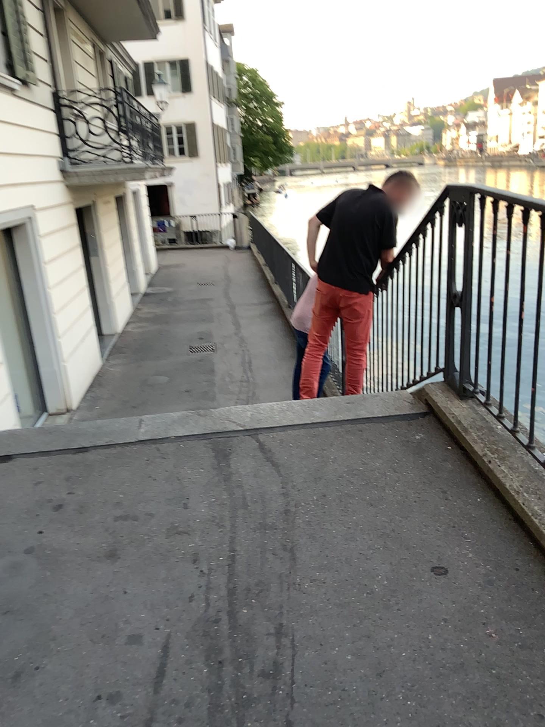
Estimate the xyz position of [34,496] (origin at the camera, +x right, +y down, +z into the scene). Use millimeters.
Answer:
(-1043, 590, 2621)

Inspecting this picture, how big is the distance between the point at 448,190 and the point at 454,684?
1989 mm

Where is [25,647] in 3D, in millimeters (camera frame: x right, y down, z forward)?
(-757, 872, 1836)

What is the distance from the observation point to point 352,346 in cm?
415

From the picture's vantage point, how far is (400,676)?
167cm

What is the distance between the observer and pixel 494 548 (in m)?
2.14

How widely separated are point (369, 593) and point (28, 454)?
1885 millimetres

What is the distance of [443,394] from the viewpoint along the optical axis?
3031mm

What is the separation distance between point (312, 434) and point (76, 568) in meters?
1.29

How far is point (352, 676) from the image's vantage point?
5.51 ft

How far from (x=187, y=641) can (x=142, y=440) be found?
1374mm

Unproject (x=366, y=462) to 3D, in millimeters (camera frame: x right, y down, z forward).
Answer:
(417, 458, 2713)

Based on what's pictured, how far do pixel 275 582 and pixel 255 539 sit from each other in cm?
24

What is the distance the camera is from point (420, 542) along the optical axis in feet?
7.17

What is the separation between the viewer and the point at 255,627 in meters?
1.85

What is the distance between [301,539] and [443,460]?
828 millimetres

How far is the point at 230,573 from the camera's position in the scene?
209 centimetres

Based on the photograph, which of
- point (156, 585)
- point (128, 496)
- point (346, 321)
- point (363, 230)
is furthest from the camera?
point (346, 321)

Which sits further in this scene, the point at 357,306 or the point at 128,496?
the point at 357,306

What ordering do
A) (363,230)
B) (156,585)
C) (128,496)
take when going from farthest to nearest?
(363,230), (128,496), (156,585)

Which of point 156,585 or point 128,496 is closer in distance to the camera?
point 156,585

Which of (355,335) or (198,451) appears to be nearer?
(198,451)

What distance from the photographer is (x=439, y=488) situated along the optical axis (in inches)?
98.0
